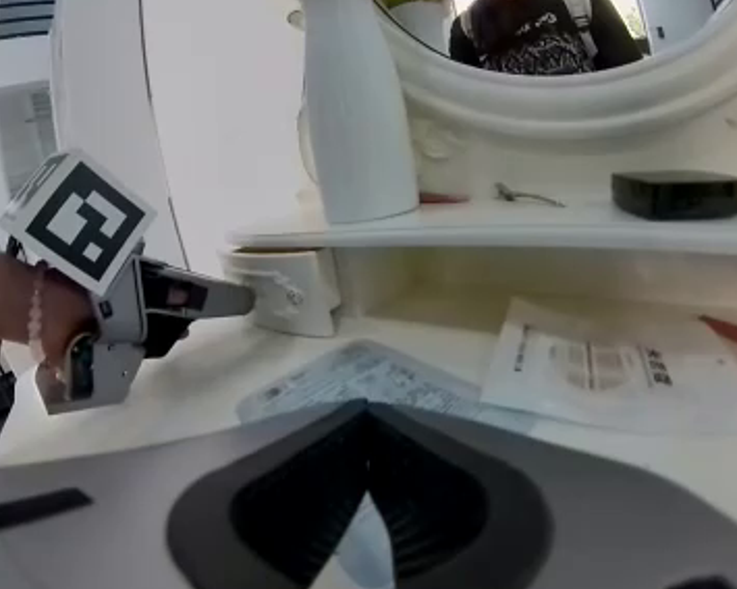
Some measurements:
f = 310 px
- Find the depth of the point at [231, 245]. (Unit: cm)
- Approx. 32.8 cm
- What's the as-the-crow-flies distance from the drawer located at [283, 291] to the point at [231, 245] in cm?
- Approx. 11.0 cm
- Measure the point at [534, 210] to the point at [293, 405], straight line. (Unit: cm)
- Approx. 20.4 cm
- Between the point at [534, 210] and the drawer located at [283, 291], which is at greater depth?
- The drawer located at [283, 291]
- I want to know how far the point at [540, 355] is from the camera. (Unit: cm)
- Approx. 18.4 cm
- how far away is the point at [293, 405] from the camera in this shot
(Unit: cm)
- Approx. 19.5 cm
